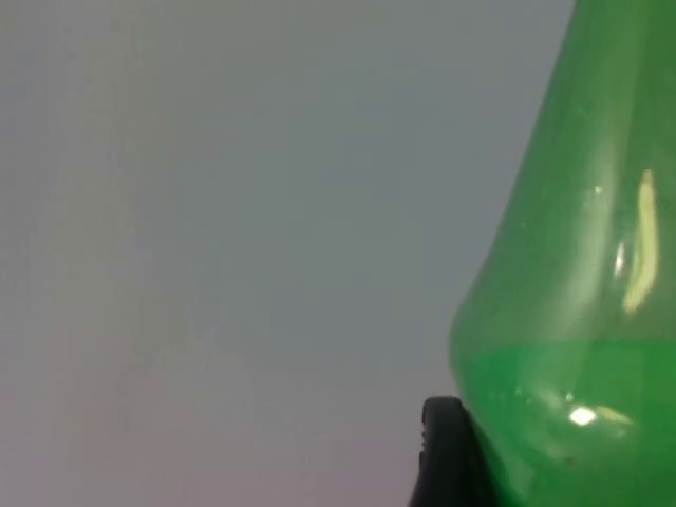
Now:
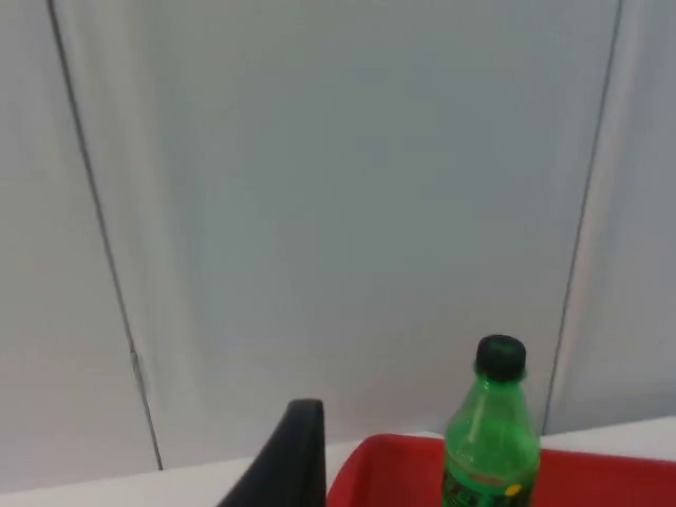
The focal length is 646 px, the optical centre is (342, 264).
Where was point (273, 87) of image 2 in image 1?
[224, 50]
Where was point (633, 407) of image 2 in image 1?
out of view
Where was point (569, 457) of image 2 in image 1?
out of view
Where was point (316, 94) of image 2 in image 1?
[304, 82]
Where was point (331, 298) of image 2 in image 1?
[268, 451]
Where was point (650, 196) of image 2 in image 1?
out of view
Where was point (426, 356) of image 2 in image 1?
out of view
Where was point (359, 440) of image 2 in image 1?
out of view
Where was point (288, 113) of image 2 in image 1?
[246, 108]
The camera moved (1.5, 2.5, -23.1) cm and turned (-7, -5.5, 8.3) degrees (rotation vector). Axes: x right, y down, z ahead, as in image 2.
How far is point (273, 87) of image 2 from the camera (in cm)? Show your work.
Match in image 1: (224, 50)
Lens distortion: small
With the camera's turn undone = (224, 50) rotated by (7, 5.5, -8.3) degrees = (247, -22)
Parallax in y = -22 − 87 = -109 px
Pixels from centre = -22 − 264 = -286 px
Depth = (focal length × move down − pixels from centre × move ahead) ÷ parallax = (646 × 2.5 − (-286) × (-23.1)) ÷ (-109) = (1615 − 6606.6) ÷ (-109) = -4991.6 ÷ (-109) = 45.8 cm
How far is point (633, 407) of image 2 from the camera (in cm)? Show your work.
Match in image 1: out of view, so can't triangulate
Depth ≈ 70.6 cm
